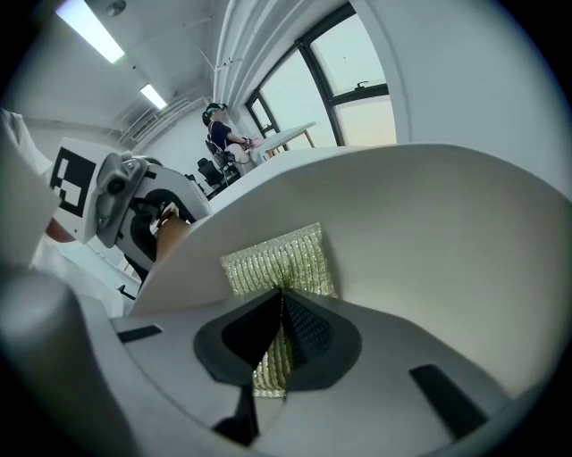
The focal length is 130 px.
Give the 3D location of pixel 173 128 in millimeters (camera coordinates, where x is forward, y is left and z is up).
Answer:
(2680, 3173, 2738)

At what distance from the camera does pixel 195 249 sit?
113 mm

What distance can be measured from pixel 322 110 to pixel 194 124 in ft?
12.01

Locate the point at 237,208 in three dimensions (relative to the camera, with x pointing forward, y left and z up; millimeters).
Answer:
(115, 43, 15)

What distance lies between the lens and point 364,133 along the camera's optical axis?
124.5 cm

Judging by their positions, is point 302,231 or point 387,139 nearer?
point 302,231

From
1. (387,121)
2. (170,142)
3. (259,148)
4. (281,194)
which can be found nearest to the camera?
(281,194)

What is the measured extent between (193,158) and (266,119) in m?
2.40

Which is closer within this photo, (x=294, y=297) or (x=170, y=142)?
(x=294, y=297)

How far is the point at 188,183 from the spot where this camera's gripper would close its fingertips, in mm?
138

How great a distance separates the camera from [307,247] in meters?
0.12

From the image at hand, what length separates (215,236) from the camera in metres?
0.12

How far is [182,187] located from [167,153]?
4.78 meters

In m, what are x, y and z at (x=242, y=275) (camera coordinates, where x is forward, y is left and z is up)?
(0.127, 0.043, -0.051)

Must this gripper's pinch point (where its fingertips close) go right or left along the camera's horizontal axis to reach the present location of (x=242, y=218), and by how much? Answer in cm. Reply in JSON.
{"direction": "left", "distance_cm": 3.2}

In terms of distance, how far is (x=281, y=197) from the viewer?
4.47 inches

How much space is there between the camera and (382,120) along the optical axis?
37.72 inches

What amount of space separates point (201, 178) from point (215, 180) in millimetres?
460

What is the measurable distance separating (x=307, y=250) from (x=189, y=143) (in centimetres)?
469.2

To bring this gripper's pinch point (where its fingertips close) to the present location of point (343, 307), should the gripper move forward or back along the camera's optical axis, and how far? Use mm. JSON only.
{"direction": "back", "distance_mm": 39}

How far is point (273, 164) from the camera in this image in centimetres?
53.8

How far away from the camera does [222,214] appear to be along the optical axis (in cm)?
11.5

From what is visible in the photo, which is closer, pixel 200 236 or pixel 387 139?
pixel 200 236

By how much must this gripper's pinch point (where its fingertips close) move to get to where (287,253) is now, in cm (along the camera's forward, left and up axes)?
(1.9, -0.9, 2.5)

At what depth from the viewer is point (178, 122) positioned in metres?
2.65

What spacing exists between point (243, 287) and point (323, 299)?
81 millimetres

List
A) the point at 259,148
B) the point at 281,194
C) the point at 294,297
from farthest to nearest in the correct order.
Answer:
the point at 259,148, the point at 281,194, the point at 294,297
